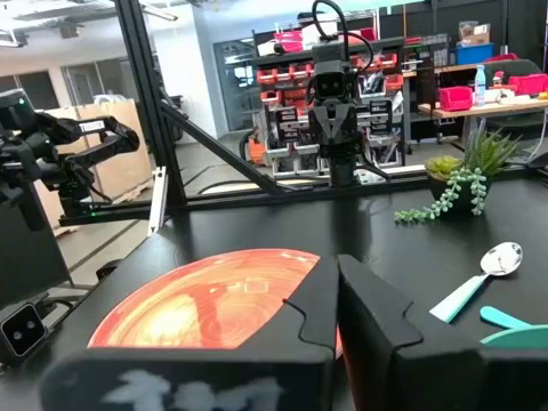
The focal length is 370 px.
**Question:** After the wrist spins the camera 360 degrees about its viewing axis, where does the handle at (445, 308) appear, left or right?
**Answer:** right

**Question:** In the camera's view, would moving the gripper a little to the right bring it sideways nearer to the handle at (445, 308)?
**Answer:** yes

